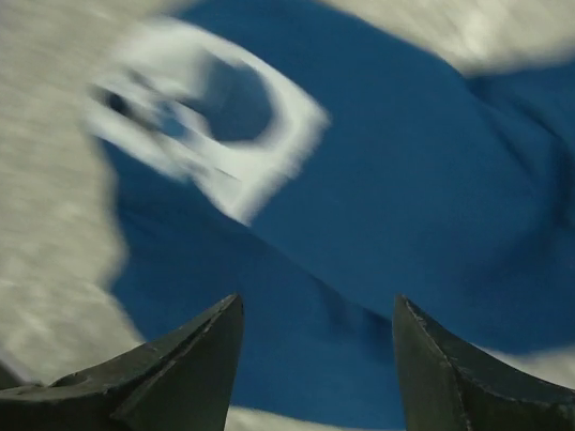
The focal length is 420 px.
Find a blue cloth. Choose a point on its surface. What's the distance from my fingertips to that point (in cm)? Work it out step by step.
Where the fingertips would meet: pixel (315, 307), depth ≈ 14.9 cm
Blue cloth: pixel (495, 198), depth ≈ 26.1 cm
Forward = object depth - fingertip depth = 26.1 - 14.9 = 11.2 cm
Right of the fingertips ≈ 10.8 cm
Down from the fingertips ≈ -5.4 cm
Total distance = √(forward² + right² + down²) = √(11.2² + 10.8² + (-5.4)²) = 16.5 cm
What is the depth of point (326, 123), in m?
0.286
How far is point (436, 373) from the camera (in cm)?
8.5
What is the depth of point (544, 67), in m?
0.260
